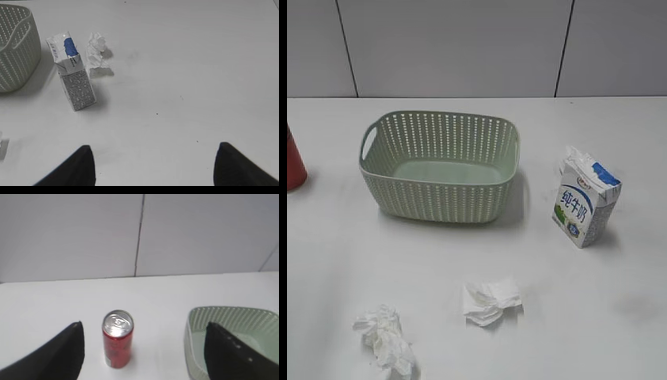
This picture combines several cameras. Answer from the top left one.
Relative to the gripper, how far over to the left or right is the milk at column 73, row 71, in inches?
4.3 to the left

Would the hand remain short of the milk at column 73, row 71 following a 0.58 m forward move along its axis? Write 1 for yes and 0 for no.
0

